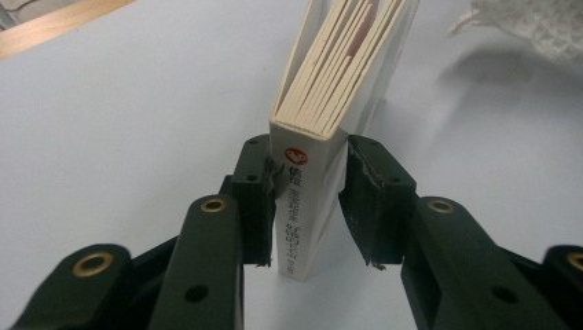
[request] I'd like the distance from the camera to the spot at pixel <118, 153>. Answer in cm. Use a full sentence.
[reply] From the viewpoint of this photo, the spot at pixel <118, 153> is 22.6 centimeters away.
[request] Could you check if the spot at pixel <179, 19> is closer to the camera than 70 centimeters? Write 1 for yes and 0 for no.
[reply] 1
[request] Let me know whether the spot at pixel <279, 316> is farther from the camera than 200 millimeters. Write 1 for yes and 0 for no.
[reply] 0
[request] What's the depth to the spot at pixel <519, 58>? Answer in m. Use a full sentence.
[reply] In camera coordinates, the spot at pixel <519, 58> has a depth of 0.308 meters.
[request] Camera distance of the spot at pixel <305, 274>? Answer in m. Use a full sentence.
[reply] In this image, the depth of the spot at pixel <305, 274> is roughly 0.170 meters.
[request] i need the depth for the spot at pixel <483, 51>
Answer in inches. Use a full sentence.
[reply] Measured from the camera, the spot at pixel <483, 51> is 12.4 inches away.
